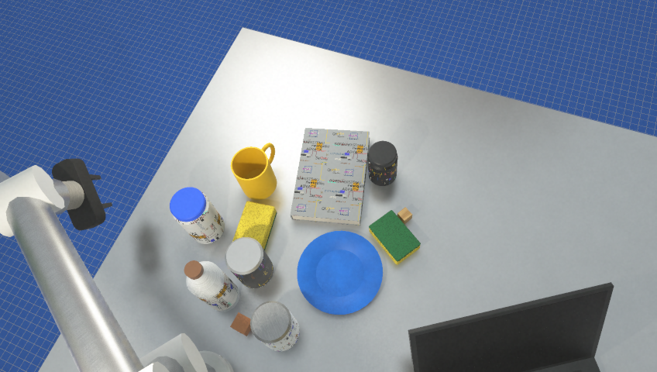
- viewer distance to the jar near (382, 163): 41.0 inches
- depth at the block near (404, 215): 42.2 inches
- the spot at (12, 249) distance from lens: 80.7 inches
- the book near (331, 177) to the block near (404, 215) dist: 7.0 inches
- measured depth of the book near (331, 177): 44.1 inches
